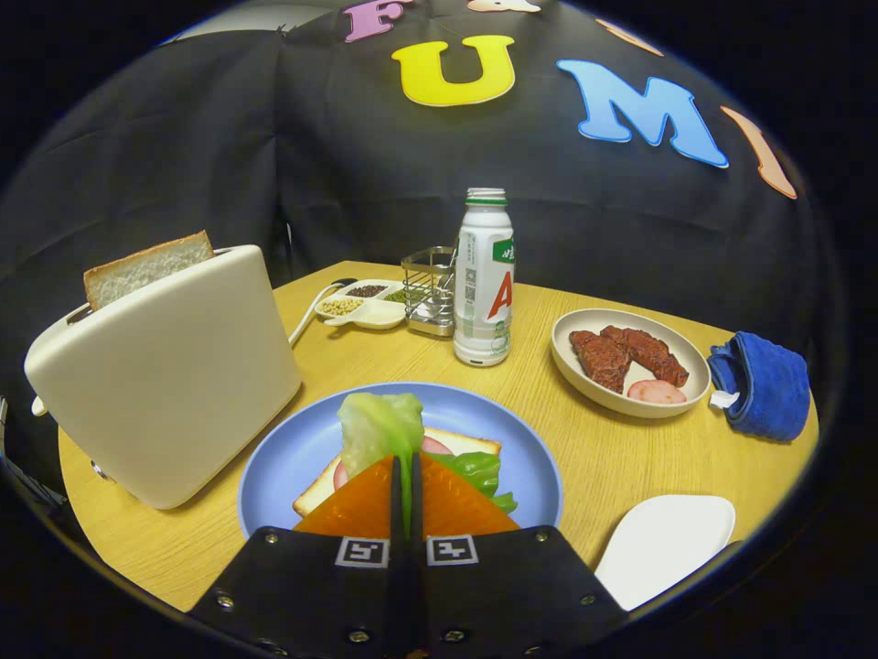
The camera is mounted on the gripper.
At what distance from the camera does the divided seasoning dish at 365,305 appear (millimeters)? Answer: 447 millimeters, roughly.
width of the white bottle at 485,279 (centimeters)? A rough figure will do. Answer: Probably around 6 centimeters.
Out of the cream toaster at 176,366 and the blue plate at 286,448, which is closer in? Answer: The cream toaster is nearer.
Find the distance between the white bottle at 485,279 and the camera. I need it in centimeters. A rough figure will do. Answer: Looks like 27 centimeters.
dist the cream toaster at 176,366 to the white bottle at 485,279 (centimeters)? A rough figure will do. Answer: My estimate is 27 centimeters.
